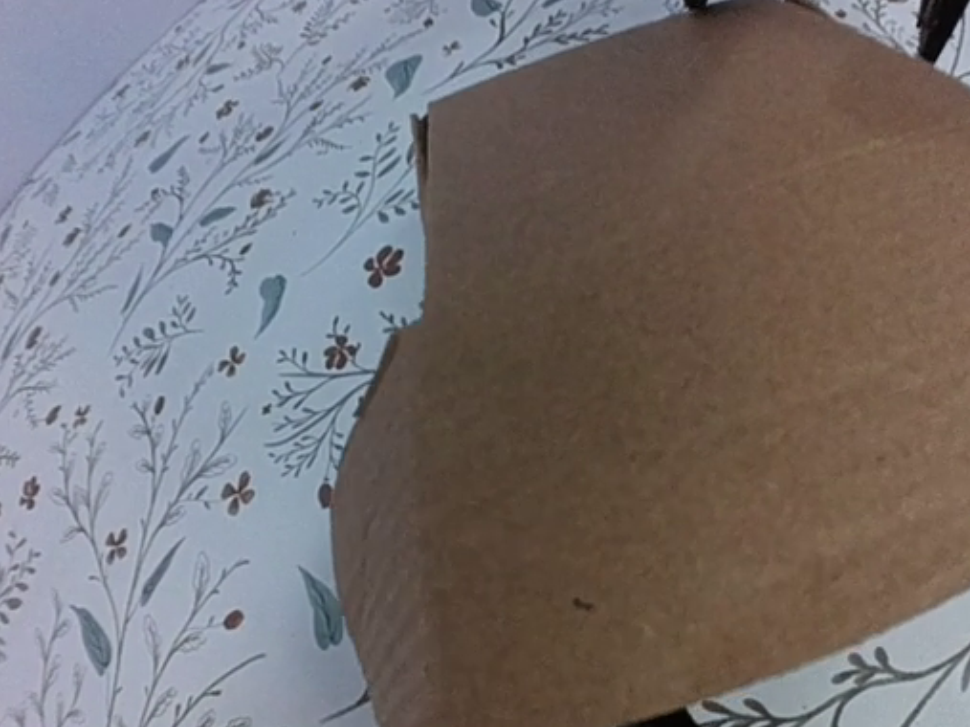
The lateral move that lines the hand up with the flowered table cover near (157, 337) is 16cm to the left.
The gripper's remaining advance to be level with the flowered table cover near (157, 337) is 16cm.
